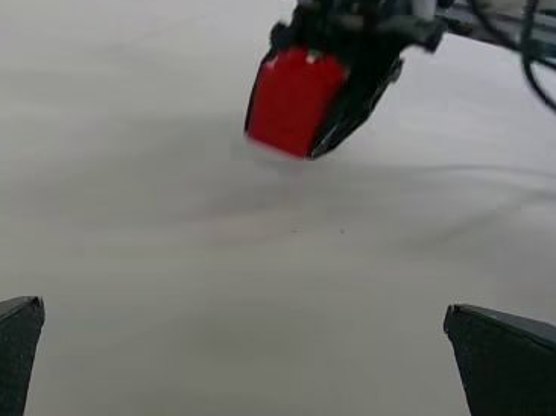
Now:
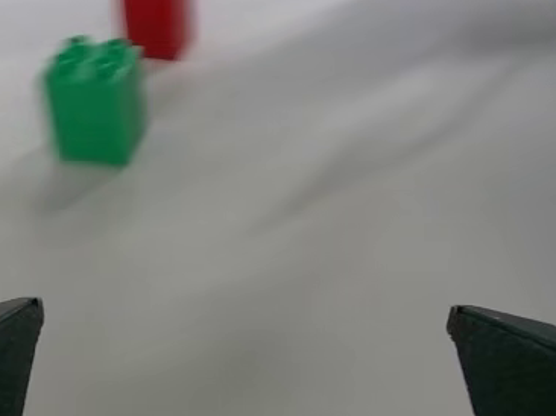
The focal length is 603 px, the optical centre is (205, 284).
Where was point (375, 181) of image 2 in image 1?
[404, 332]
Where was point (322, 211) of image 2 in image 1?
[336, 343]
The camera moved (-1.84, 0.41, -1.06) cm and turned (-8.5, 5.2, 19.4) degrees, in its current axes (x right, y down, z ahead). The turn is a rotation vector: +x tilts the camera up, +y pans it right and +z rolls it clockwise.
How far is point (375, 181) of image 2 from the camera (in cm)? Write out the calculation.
In image 1: (404, 332)
Lens distortion: small
Corrected for the turn = (404, 332) rotated by (8.5, -5.2, -19.4) degrees = (337, 185)
Parallax in x = 337 - 375 = -38 px
Pixels from centre = 337 - 205 = 132 px
Depth = (focal length · move right - pixels from centre · move ahead) / parallax = (603 · (-1.84) - 132 · (-1.06)) / (-38) = (-1109.52 - (-139.92)) / (-38) = -969.6 / (-38) = 25.5 cm
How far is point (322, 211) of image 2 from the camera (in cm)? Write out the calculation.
In image 1: (336, 343)
Lens distortion: small
Corrected for the turn = (336, 343) rotated by (8.5, -5.2, -19.4) degrees = (278, 218)
Parallax in x = 278 - 322 = -44 px
Pixels from centre = 278 - 205 = 73 px
Depth = (focal length · move right - pixels from centre · move ahead) / parallax = (603 · (-1.84) - 73 · (-1.06)) / (-44) = (-1109.52 - (-77.38)) / (-44) = -1032.14 / (-44) = 23.5 cm
